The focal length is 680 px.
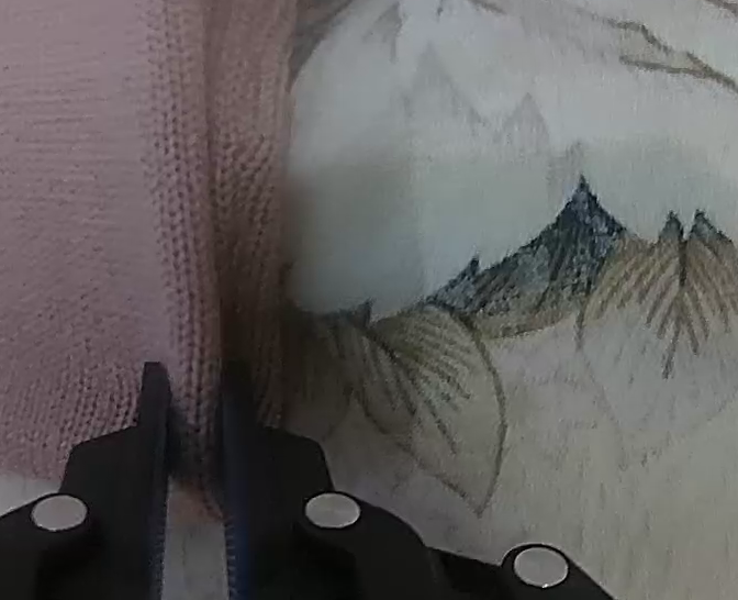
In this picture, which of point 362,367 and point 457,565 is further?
point 362,367

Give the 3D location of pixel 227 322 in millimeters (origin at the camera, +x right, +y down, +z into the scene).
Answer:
(-25, 4, 118)

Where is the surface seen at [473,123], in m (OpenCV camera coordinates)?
(0.018, -0.028, 0.108)

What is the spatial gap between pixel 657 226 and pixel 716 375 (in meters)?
0.03

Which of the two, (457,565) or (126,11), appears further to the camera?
(126,11)

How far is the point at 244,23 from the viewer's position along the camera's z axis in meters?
0.12

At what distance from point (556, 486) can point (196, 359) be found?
0.06 m

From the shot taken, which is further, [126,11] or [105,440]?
[126,11]

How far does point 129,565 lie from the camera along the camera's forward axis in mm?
74

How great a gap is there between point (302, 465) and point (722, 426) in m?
0.07

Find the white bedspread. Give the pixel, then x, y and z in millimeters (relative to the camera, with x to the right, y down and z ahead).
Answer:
[689,229], at (52, -9, 99)

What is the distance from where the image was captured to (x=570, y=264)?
0.340 ft

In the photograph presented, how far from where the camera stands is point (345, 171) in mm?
113

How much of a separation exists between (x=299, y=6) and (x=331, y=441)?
7.9 centimetres

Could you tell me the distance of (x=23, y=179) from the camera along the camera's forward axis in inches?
5.05

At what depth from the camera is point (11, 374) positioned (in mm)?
127

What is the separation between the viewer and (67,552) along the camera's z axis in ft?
0.23

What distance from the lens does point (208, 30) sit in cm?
11.8
